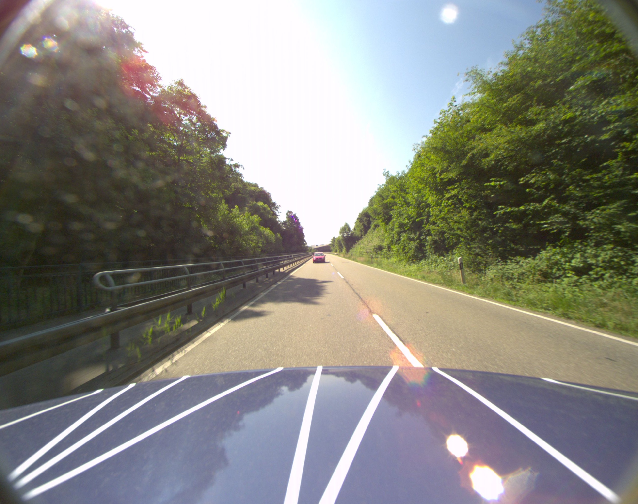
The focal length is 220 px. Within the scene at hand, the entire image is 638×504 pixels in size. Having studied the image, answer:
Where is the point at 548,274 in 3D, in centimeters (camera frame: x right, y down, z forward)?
(683, 59, 671)

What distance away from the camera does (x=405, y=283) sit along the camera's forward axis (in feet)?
35.0

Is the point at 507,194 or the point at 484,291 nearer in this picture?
the point at 484,291

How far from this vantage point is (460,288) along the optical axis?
8.63 m

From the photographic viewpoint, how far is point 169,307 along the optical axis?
4267mm

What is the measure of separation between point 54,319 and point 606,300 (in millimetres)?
12330

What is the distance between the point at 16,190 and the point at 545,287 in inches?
752

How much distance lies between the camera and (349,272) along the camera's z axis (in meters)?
17.1

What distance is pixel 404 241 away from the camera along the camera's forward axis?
1669cm

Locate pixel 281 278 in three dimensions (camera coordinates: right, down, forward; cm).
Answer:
(-242, 152, 1395)

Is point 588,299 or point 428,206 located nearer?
point 588,299

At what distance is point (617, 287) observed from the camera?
16.6 ft

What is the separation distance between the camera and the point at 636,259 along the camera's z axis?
5051mm

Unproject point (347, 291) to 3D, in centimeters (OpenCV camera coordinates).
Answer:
(111, 153, 919)

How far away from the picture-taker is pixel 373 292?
887 cm

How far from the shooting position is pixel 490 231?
909 cm

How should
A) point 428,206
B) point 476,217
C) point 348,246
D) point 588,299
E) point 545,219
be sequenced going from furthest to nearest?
1. point 348,246
2. point 428,206
3. point 476,217
4. point 545,219
5. point 588,299

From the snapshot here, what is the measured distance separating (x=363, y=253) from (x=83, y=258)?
29069 mm

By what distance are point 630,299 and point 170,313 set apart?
9.46 metres

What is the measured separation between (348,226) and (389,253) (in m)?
32.7

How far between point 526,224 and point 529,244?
826 millimetres

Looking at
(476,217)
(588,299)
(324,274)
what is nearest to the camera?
(588,299)

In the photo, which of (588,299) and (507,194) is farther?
(507,194)
